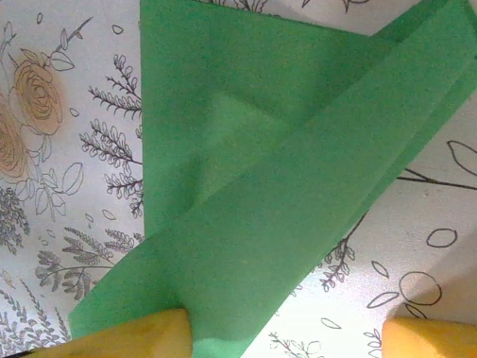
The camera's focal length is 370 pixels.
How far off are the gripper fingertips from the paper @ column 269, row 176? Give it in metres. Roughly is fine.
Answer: 0.04
